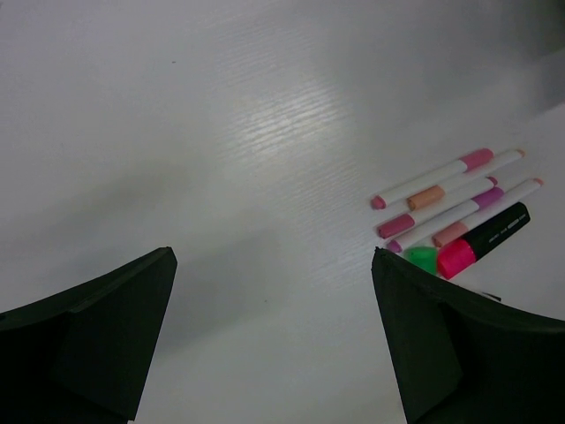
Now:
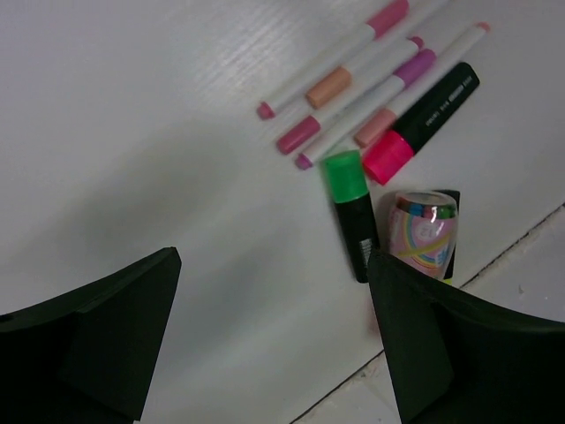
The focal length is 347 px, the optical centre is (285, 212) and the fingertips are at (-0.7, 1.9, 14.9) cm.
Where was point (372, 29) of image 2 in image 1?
[465, 165]
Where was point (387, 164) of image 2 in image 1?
[455, 264]
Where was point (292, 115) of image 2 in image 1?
[394, 210]
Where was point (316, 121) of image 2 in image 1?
[412, 219]
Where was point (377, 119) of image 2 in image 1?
[453, 228]
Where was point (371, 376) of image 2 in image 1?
out of view
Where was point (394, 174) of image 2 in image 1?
[458, 272]
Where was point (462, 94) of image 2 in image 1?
[516, 225]
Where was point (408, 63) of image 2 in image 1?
[483, 194]
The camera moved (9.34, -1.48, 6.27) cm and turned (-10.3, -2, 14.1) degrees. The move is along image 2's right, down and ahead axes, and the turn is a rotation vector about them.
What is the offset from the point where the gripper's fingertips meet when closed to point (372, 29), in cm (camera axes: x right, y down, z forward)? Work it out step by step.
In image 1: (465, 165)
Lens distortion: small
With the camera's turn undone = (465, 165) rotated by (10.3, 2, -14.1) degrees = (465, 50)
Disparity in x = 465 - 372 = 93 px
Pixels from centre = 465 - 285 = 180 px
Depth = (focal length * move right - pixels from centre * move ahead) / disparity = (347 * 9.34 - 180 * 6.27) / 93 = (3240.98 - 1128.6) / 93 = 2112.38 / 93 = 22.7 cm
Right of the camera ~ 5.8 cm
Down from the camera ~ -12.1 cm
From the fingertips = (right, down, depth) - fingertips = (5.8, -12.1, 22.7) - (-0.7, 1.9, 14.9) = (6.5, -14.0, 7.8) cm
Between the fingers? no
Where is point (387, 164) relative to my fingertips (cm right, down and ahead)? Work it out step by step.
In image 1: (455, 264)
Lens distortion: small
With the camera's turn undone = (455, 264) rotated by (10.3, 2, -14.1) degrees = (470, 157)
Disparity in x = 470 - 387 = 83 px
Pixels from centre = 470 - 285 = 185 px
Depth = (focal length * move right - pixels from centre * move ahead) / disparity = (347 * 9.34 - 185 * 6.27) / 83 = (3240.98 - 1159.95) / 83 = 2081.03 / 83 = 25.1 cm
Right of the camera = (x - centre x) * depth / focal length = (387 - 285) * 25.1 / 347 = 7.4 cm
Down from the camera = (y - centre y) * depth / focal length = (164 - 212) * 25.1 / 347 = -3.5 cm
From the fingertips = (right, down, depth) - fingertips = (7.4, -3.5, 25.1) - (-0.7, 1.9, 14.9) = (8.1, -5.4, 10.2) cm
Between the fingers? no
